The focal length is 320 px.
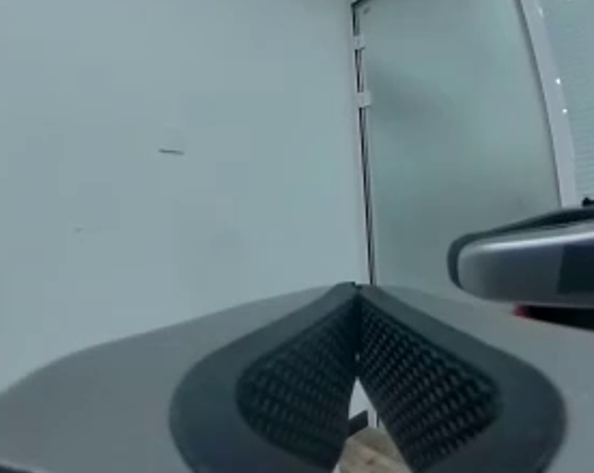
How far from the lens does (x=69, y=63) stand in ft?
3.038

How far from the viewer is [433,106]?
127.4cm

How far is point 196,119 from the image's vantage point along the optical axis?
120.6 centimetres

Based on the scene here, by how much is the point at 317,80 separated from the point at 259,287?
3.336ft

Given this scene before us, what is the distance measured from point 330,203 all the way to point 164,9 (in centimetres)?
114.2

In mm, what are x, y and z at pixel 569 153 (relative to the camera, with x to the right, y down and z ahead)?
(929, -223, 860)

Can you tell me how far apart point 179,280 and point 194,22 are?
1.023m

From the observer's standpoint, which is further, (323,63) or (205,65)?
(323,63)

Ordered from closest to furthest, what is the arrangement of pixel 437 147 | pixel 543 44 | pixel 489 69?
pixel 543 44, pixel 489 69, pixel 437 147

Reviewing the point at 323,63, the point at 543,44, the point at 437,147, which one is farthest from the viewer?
the point at 323,63

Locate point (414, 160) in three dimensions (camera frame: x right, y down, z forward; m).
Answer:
(0.540, -0.335, 1.407)

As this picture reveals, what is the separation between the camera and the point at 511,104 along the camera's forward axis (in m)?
1.002

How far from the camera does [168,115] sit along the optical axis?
1.145 metres

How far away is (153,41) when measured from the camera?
1.065 meters

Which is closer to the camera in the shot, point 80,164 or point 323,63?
point 80,164

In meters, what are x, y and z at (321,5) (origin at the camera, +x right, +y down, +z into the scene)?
(0.102, -1.255, 1.473)

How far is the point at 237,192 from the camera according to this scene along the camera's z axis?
1327 millimetres

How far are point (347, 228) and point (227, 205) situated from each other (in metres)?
0.637

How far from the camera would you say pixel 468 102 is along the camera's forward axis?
3.755 feet

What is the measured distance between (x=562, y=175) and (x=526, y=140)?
194 mm

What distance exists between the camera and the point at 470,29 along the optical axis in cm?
105.2

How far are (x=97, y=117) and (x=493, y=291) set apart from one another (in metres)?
1.242

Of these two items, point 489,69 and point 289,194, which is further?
point 289,194
